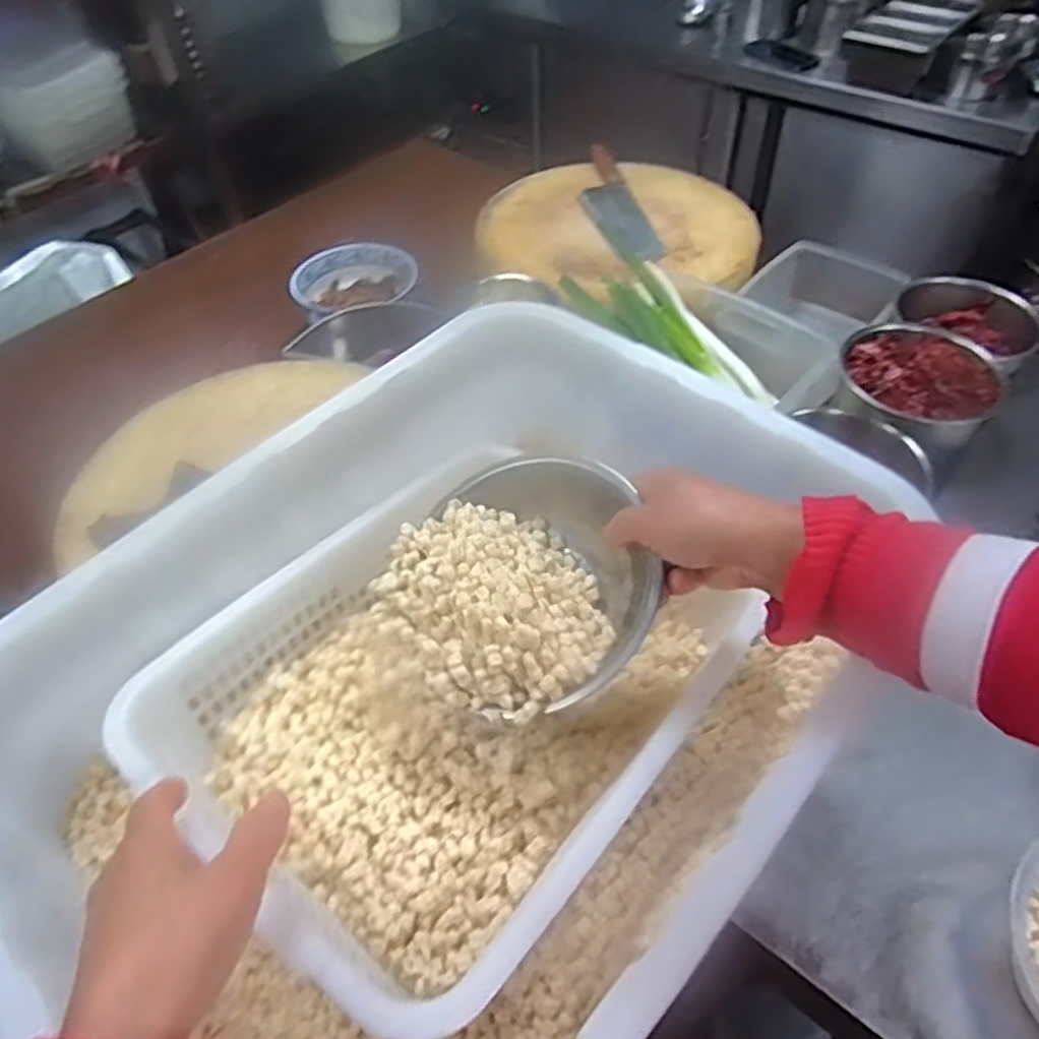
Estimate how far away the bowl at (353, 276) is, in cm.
106.4
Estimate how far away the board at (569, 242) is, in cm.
109.5
